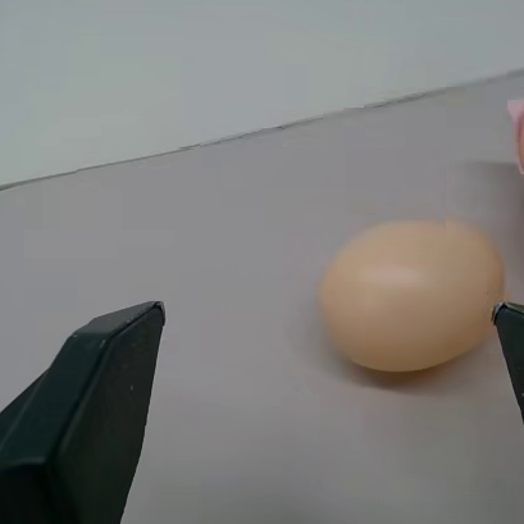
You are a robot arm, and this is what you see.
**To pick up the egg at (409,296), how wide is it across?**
Approximately 0.043 m

